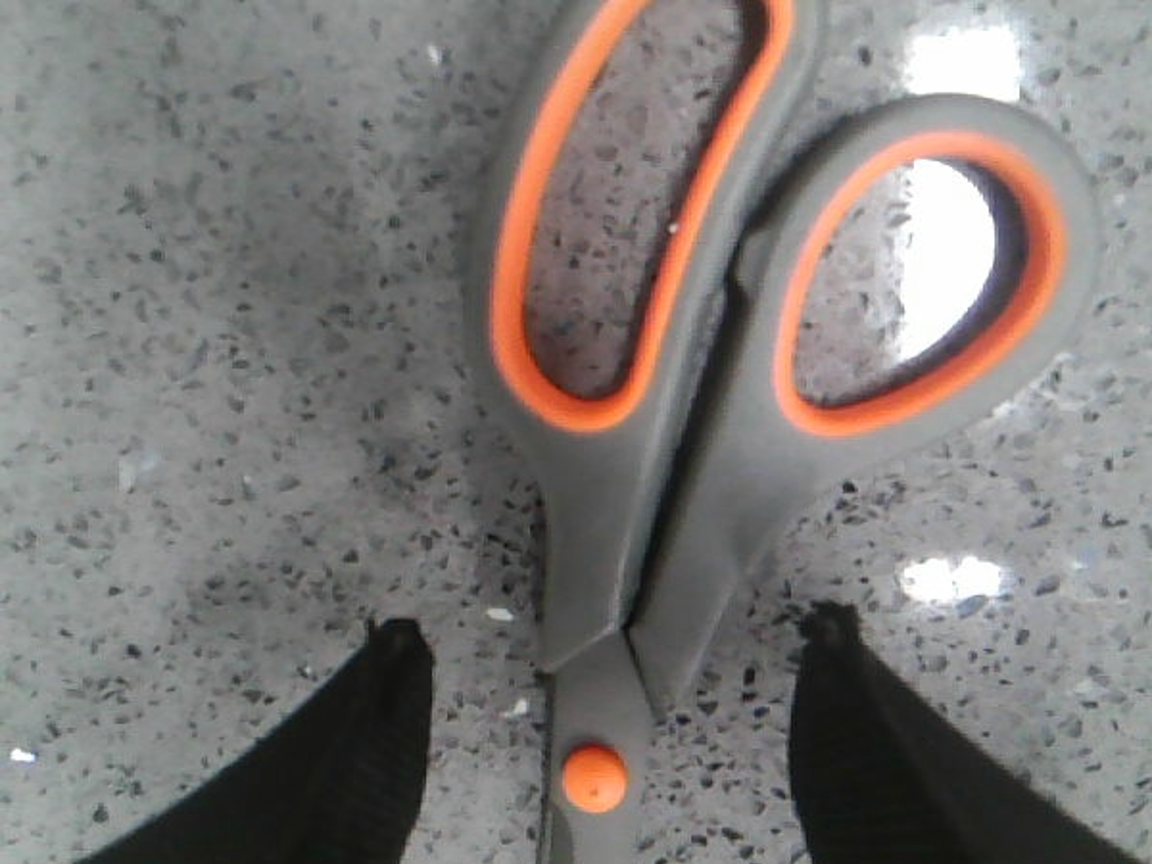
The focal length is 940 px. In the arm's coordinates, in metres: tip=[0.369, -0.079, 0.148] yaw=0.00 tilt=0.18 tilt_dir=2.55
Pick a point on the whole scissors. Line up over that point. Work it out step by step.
Whole scissors: pixel (628, 623)
Going straight down, the gripper lands at: (634, 606)
Gap right in the image ≈ -0.001 m
Gap up in the image ≈ -0.004 m
Image right, in the arm's axes = (cos(yaw), sin(yaw)) = (cos(0.00), sin(0.00)) = (1.000, 0.000)
Image up, in the arm's axes = (-sin(yaw), cos(yaw)) = (0.000, 1.000)
Move = gap right · image right + gap up · image up = -0.001 · (1.000, 0.000) + (-0.004) · (0.000, 1.000) = (-0.001, -0.004) m
Goal = tip + move = (0.369, -0.079) + (-0.001, -0.004) = (0.368, -0.083) m
Distance to move = √((-0.001)² + (-0.004)²) = 0.004 m
Lined up already (within 0.02 m)? 0.004 < 0.02, so yes
